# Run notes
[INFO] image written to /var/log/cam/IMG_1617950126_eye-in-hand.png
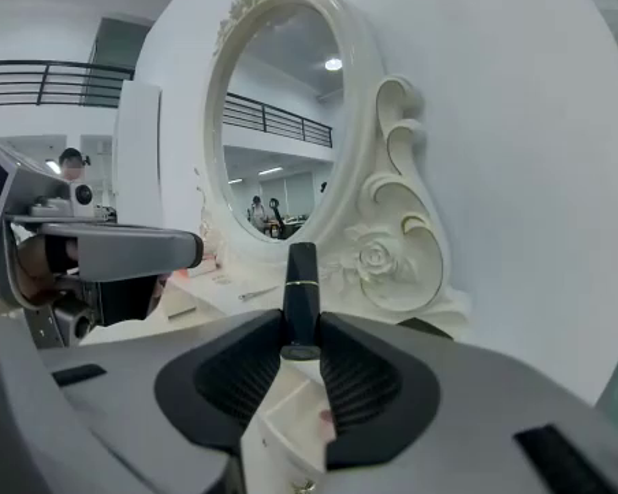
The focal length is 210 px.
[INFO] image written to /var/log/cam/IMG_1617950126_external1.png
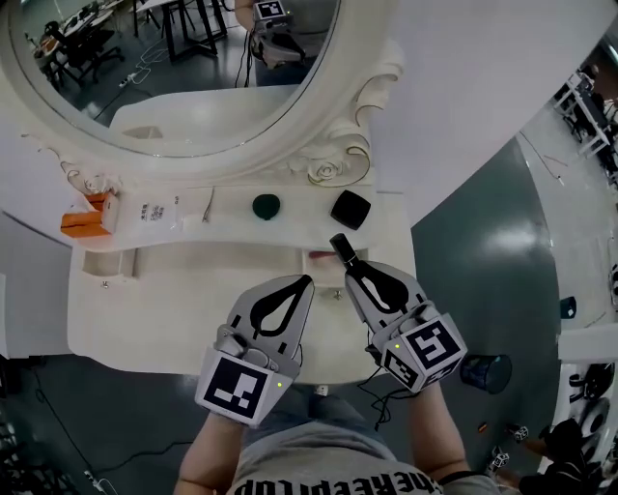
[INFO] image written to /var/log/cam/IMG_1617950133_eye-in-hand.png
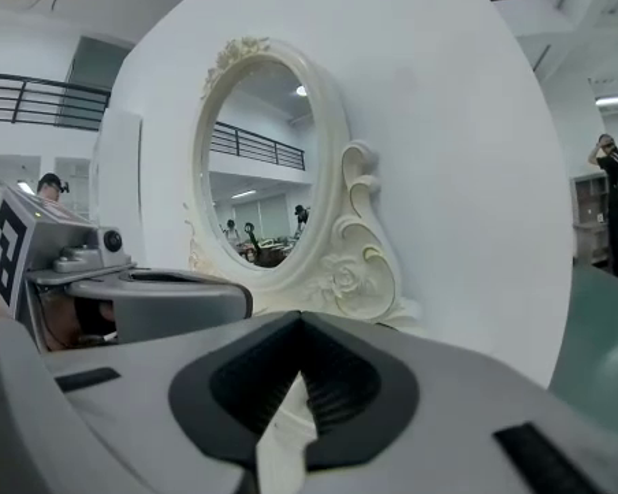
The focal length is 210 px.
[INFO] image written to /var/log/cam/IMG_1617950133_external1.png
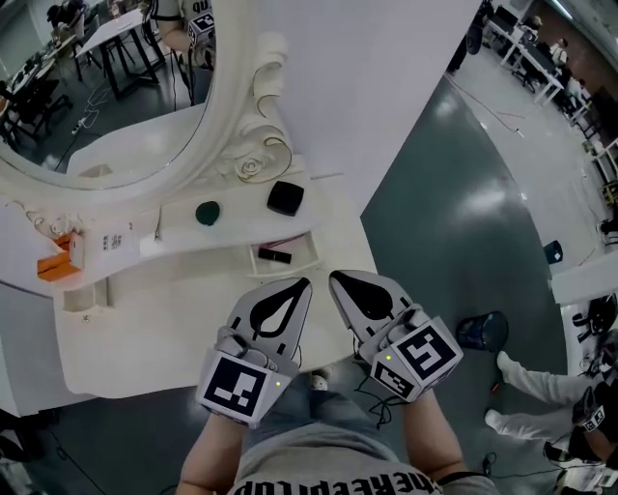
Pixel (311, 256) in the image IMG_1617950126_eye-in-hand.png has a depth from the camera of 135 mm.
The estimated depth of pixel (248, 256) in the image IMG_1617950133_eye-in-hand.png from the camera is 555 mm.
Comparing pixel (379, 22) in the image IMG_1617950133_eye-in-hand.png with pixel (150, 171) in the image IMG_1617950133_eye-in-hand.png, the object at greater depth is pixel (150, 171) in the image IMG_1617950133_eye-in-hand.png.
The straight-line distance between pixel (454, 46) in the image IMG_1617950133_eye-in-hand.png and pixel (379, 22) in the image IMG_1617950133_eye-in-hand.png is 163 mm.
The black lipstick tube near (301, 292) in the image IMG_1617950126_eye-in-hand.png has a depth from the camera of 121 mm.
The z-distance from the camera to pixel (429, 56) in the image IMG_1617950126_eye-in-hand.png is 177 mm.
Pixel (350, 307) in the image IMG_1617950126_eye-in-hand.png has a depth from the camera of 320 mm.
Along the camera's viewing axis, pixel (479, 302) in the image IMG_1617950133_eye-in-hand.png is 288 mm out.
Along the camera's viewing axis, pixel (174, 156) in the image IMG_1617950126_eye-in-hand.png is 803 mm out.
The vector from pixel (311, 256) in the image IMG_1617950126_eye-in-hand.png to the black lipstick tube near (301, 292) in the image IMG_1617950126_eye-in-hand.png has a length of 25 mm.
